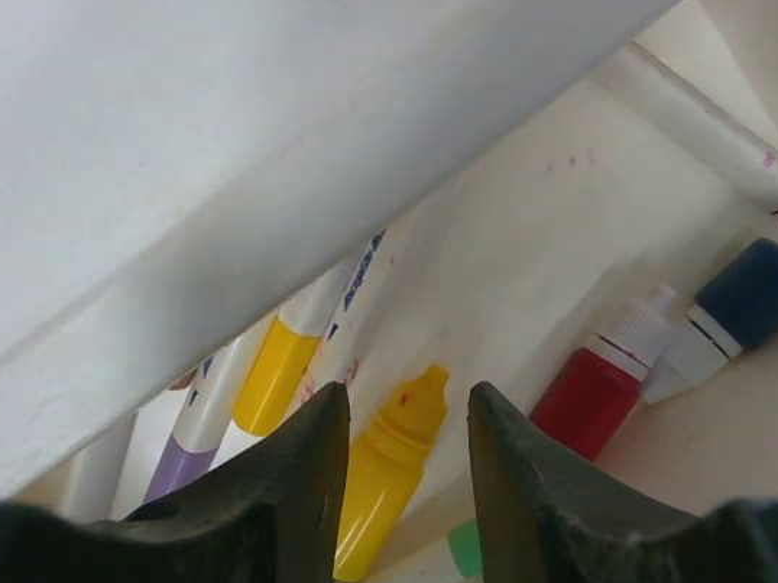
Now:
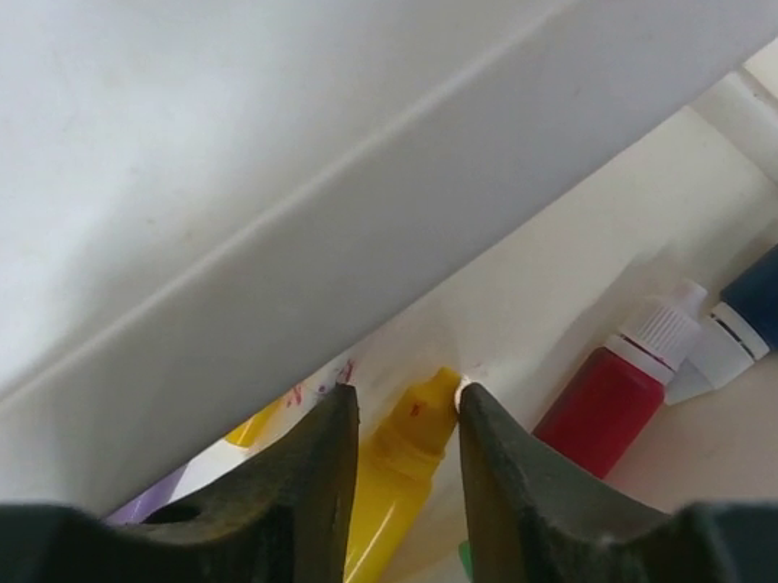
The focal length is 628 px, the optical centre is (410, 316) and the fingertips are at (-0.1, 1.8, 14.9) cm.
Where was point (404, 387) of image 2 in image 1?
[396, 381]
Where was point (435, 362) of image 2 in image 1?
[426, 358]
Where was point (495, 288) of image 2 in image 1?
[480, 293]
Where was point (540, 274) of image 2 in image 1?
[522, 280]
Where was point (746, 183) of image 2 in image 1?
[711, 192]
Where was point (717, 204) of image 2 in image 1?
[687, 214]
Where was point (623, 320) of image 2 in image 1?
[600, 322]
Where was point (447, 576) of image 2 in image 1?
[436, 559]
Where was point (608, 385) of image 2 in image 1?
[588, 382]
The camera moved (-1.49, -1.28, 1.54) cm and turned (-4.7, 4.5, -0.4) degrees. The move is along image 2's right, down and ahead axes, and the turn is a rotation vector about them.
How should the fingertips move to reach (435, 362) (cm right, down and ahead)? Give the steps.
In image 1: (426, 358)
Lens distortion: small
With the camera's turn undone = (426, 358) rotated by (4.7, -4.5, 0.4) degrees = (377, 306)
Shift in x = 377 - 435 = -58 px
Pixels from centre = 377 - 410 = -33 px
Depth = (focal length * move right - pixels from centre * move ahead) / shift = (628 * (-1.49) - (-33) * 1.54) / (-58) = (-935.72 - (-50.82)) / (-58) = -884.9 / (-58) = 15.3 cm
Right of the camera = (x - centre x) * depth / focal length = (435 - 410) * 15.3 / 628 = 0.6 cm
Down from the camera = (y - centre y) * depth / focal length = (362 - 316) * 15.3 / 628 = 1.1 cm
From the fingertips = (right, down, depth) - fingertips = (0.6, 1.1, 15.3) - (-0.1, 1.8, 14.9) = (0.7, -0.7, 0.4) cm
Is that point where the fingertips would close? maybe
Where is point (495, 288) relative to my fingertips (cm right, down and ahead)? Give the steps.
In image 1: (480, 293)
Lens distortion: small
With the camera's turn undone = (480, 293) rotated by (4.7, -4.5, 0.4) degrees = (431, 242)
Shift in x = 431 - 495 = -64 px
Pixels from centre = 431 - 410 = 21 px
Depth = (focal length * move right - pixels from centre * move ahead) / shift = (628 * (-1.49) - 21 * 1.54) / (-64) = (-935.72 - 32.34) / (-64) = -968.06 / (-64) = 15.1 cm
Right of the camera = (x - centre x) * depth / focal length = (495 - 410) * 15.1 / 628 = 2.0 cm
Down from the camera = (y - centre y) * depth / focal length = (288 - 316) * 15.1 / 628 = -0.7 cm
From the fingertips = (right, down, depth) - fingertips = (2.0, -0.7, 15.1) - (-0.1, 1.8, 14.9) = (2.1, -2.5, 0.2) cm
Is that point where the fingertips would close? no
